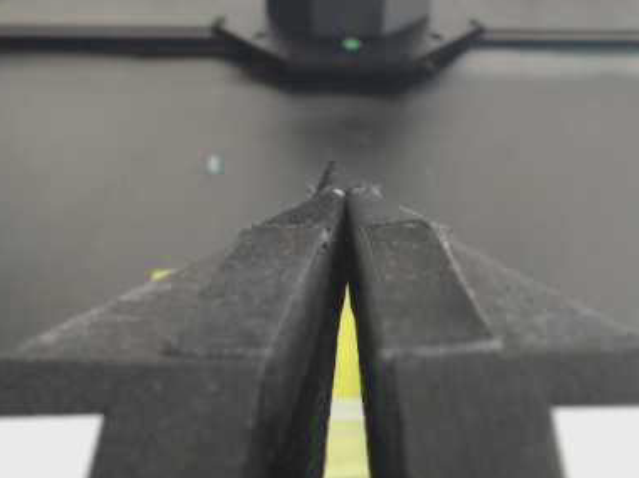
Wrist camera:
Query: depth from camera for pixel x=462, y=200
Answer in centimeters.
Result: 56.8 centimetres
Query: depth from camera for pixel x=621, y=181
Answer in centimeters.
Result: 58.3 centimetres
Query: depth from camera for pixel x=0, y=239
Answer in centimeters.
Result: 54.5 centimetres
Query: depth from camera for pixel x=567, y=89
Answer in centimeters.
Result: 68.1 centimetres
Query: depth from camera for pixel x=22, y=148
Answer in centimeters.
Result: 62.0 centimetres
